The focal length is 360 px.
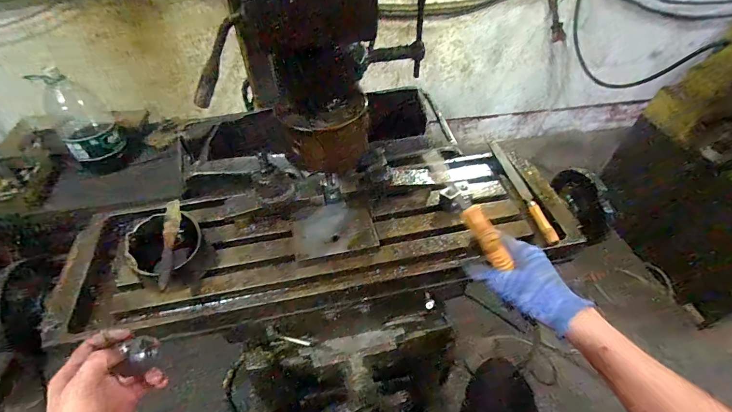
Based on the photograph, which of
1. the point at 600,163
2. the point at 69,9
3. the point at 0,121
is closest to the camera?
the point at 69,9

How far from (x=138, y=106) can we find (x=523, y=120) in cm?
200.5

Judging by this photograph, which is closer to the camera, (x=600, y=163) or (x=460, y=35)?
(x=460, y=35)

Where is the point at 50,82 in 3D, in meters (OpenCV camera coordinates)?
(-1.026, -0.399, 1.152)

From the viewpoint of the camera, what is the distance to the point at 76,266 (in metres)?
0.548

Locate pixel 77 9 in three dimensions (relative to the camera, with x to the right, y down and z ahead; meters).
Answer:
(-1.118, -0.758, 1.380)

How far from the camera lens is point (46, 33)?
4.555ft

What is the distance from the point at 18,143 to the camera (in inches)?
60.63

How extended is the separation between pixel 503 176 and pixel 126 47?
1620 millimetres

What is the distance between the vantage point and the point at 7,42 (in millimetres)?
1394

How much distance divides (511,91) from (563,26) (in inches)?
15.13

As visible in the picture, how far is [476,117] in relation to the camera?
2.048 metres

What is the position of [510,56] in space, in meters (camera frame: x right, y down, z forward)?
(0.715, -0.740, 1.787)

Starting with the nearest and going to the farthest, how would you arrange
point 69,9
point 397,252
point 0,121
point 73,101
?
point 397,252 < point 73,101 < point 69,9 < point 0,121

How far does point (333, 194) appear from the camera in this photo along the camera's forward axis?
0.593 m

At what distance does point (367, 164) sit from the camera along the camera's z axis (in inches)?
23.42

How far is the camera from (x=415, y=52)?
1.453ft

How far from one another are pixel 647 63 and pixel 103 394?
8.016 ft

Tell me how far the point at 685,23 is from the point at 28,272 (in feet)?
8.398

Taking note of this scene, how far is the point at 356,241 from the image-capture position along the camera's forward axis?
0.546 meters

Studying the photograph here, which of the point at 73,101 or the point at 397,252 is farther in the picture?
the point at 73,101

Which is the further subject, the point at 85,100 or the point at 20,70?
the point at 20,70

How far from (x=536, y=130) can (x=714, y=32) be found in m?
0.837
